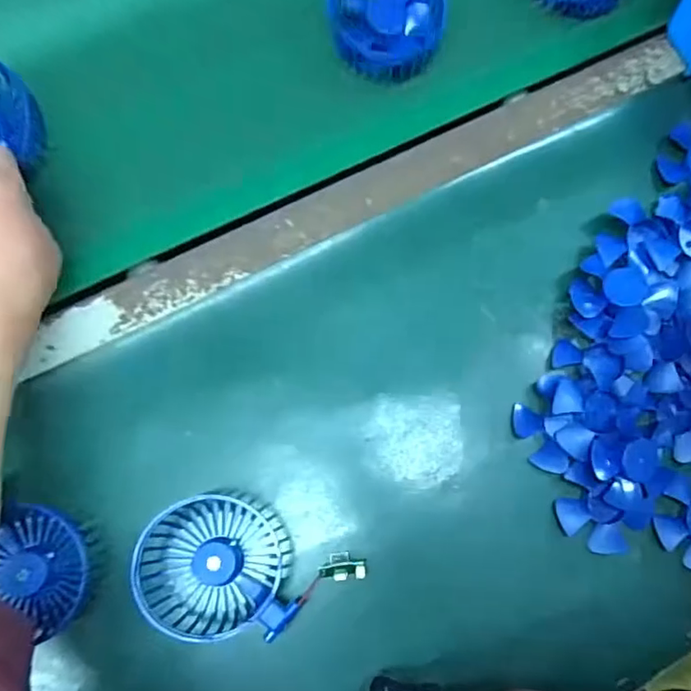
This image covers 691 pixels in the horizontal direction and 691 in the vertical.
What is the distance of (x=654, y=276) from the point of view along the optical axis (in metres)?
0.389

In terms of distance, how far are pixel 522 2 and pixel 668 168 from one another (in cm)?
20.5

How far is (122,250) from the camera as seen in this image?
1.683 feet

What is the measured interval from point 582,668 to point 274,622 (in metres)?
0.225

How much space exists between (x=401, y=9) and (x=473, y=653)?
1.633 ft

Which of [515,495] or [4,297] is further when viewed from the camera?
[515,495]

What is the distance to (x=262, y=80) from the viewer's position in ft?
1.853

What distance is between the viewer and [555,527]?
37.2cm

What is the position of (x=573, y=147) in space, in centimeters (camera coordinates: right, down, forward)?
(18.9, -15.7, 45.0)

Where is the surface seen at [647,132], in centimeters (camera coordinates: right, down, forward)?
(25.6, -17.5, 45.6)

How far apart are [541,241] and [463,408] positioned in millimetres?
146

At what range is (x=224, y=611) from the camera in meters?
0.360

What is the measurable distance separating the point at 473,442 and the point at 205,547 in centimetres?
20.5

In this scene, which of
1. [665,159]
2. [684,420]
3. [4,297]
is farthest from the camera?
[665,159]

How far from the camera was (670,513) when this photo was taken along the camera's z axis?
0.367m

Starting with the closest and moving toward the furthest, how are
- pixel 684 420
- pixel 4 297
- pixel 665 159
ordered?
1. pixel 4 297
2. pixel 684 420
3. pixel 665 159

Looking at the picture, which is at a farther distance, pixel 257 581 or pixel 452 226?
pixel 452 226

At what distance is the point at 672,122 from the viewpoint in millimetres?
455

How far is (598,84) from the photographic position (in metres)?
0.463

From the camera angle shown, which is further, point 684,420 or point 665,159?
point 665,159

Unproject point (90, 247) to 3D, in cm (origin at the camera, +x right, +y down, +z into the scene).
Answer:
(-20.4, -7.3, 49.9)

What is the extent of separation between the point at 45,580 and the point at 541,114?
0.499 m

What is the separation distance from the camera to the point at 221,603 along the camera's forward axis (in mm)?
361
